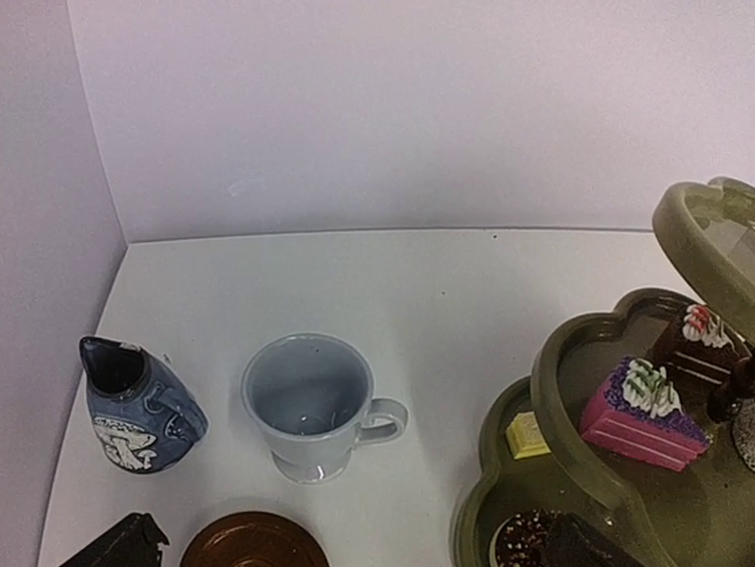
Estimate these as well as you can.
To line the dark blue patterned cup seen at (137, 406) up vertically with the chocolate doughnut seen at (522, 554) in the picture, must the dark blue patterned cup seen at (137, 406) slide to the left?
[1] yes
[2] no
Answer: 2
Which side of the chocolate doughnut seen at (522, 554) is the inner side, facing the pink slice seen at (641, 415), in the image, left or right?
[1] right
[2] left
Answer: 1
Suppose the wrist-camera picture is spun 180 degrees. Of the pale blue cup seen at (312, 406) or the chocolate doughnut seen at (522, 554), which ends up closer to the image's bottom?
[1] the chocolate doughnut
[2] the pale blue cup
Answer: 2
If a robot misplaced the dark blue patterned cup seen at (137, 406) onto the pale blue cup seen at (312, 406)'s location, which direction in the image fixes it, left or right?
[1] right
[2] left
Answer: 2
Splitting the photo down the middle, which half would be safe to throw away if the pink slice seen at (641, 415) is needed, right or left?
[1] left
[2] right
Answer: 1
Reading the image line by line, starting at the top like a page of text, which of the chocolate doughnut seen at (522, 554) or the dark blue patterned cup seen at (137, 406) comes earlier?
[1] the dark blue patterned cup
[2] the chocolate doughnut
Answer: 1
